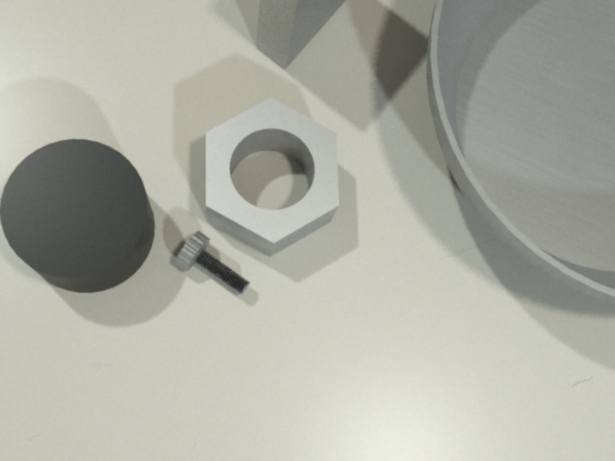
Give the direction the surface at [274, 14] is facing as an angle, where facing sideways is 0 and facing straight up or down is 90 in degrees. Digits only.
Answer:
0
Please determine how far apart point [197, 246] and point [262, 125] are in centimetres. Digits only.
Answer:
4.0
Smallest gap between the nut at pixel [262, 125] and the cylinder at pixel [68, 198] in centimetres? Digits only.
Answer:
1.6
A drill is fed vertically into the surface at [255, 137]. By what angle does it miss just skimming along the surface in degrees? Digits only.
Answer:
0
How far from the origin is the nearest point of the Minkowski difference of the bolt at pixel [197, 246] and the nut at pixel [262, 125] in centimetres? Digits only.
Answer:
0.5
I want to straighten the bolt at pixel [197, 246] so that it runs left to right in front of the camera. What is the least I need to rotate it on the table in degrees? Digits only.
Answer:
35
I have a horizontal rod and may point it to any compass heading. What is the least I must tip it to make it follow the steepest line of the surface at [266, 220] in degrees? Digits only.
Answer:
0
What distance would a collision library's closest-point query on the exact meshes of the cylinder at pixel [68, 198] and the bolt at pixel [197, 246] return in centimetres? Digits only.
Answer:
0.9
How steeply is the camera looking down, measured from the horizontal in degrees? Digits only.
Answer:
76
